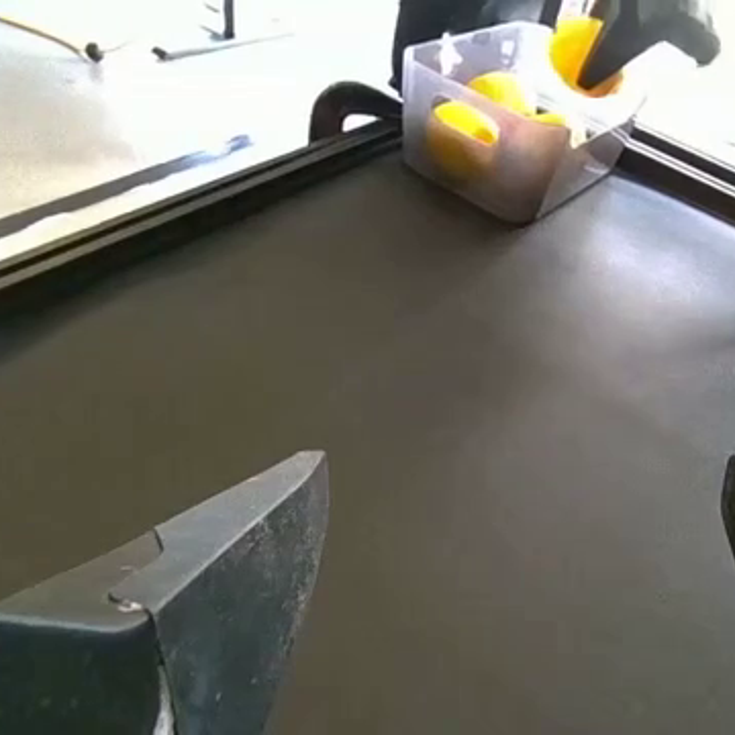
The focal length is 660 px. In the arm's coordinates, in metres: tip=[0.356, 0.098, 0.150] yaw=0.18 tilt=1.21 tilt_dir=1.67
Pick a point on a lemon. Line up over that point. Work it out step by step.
Lemon: pixel (462, 129)
Where the gripper would land: below the picture
Error right in the picture ≈ 0.006 m
Error up in the picture ≈ 0.394 m
Picture right, in the arm's axes = (cos(yaw), sin(yaw)) = (cos(0.18), sin(0.18)) = (0.984, 0.179)
Picture up, in the arm's axes = (-sin(yaw), cos(yaw)) = (-0.179, 0.984)
Move = error right × picture right + error up × picture up = 0.006 × (0.984, 0.179) + 0.394 × (-0.179, 0.984) = (-0.065, 0.389) m
Target = tip + move = (0.356, 0.098) + (-0.065, 0.389) = (0.291, 0.487) m
Length of the move = √((-0.065)² + 0.389²) = 0.394 m
Lined up already (within 0.02 m)? 0.394 ≥ 0.02, so no
